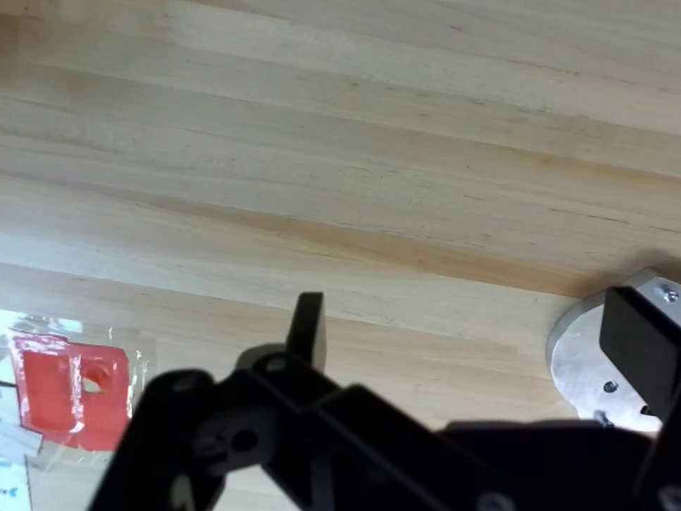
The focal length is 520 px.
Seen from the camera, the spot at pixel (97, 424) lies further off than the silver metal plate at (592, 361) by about 119mm.
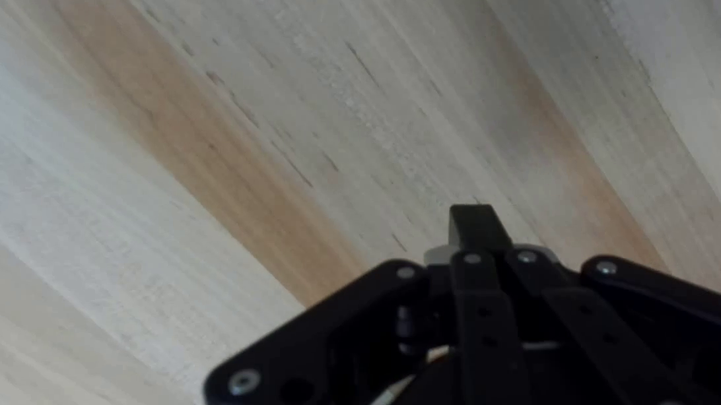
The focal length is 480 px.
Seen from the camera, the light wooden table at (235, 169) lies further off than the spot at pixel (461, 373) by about 111mm.
